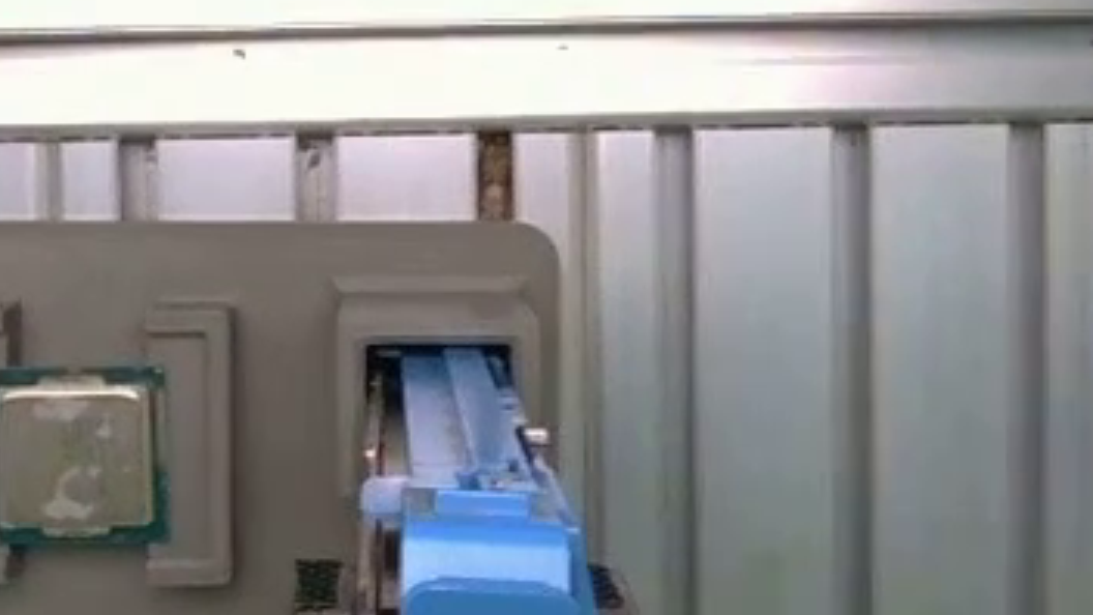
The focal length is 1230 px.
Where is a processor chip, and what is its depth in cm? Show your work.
Pixel: (72, 433)
Opposite edges: (75, 372), (79, 543)
Apparent size = sqrt((79 - 75)^2 + (543 - 372)^2) = 171 px
True size ≈ 3.6 cm
Distance = focal length * true size / apparent size = 1230 * 3.6 / 171 = 25.9 cm
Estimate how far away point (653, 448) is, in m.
0.276
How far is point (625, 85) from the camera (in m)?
0.274
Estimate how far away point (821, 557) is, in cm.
27.7
